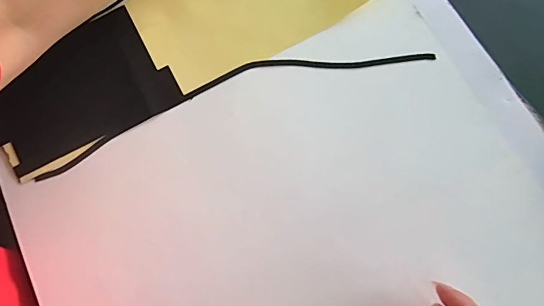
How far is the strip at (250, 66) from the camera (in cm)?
33.7
